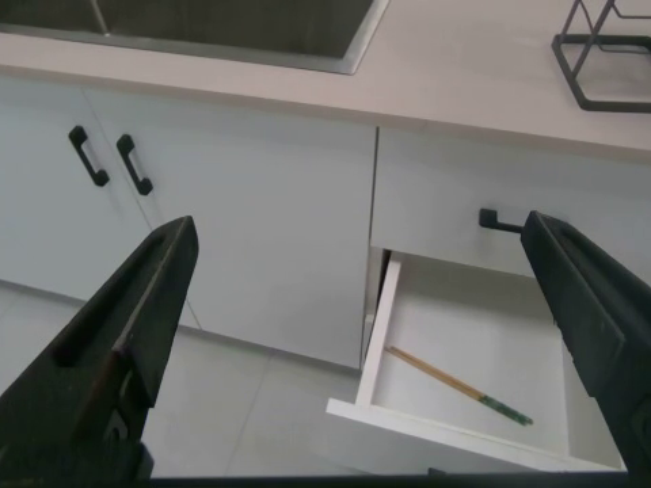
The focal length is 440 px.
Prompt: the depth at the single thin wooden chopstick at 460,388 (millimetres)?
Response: approximately 709 millimetres

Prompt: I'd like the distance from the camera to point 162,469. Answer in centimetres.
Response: approximately 95.2 centimetres

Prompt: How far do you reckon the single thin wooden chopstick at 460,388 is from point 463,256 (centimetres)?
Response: approximately 23.0 centimetres

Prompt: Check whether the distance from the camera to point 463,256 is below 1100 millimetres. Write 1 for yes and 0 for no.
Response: 1

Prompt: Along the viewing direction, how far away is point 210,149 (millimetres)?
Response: approximately 586 millimetres

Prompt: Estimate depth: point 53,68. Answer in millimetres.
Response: approximately 532 millimetres

